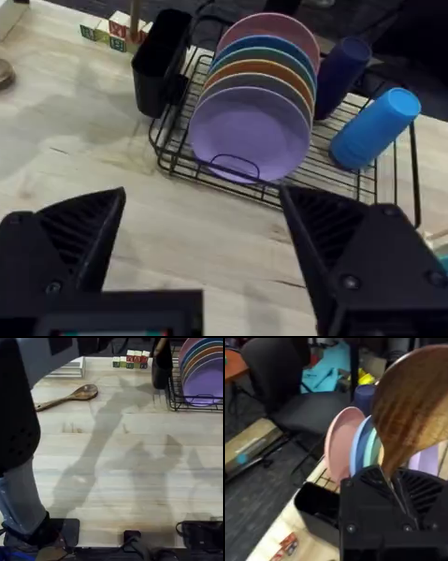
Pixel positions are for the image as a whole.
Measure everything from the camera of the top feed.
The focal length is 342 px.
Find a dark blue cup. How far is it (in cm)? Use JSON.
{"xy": [343, 64], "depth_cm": 53.0}
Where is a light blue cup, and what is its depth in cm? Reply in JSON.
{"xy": [371, 126], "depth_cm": 51.6}
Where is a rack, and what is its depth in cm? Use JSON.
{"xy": [174, 168], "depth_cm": 55.1}
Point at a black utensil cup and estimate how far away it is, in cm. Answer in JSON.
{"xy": [156, 60], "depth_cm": 55.5}
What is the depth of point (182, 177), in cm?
55.0
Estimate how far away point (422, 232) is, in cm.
57.5
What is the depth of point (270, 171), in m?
0.537
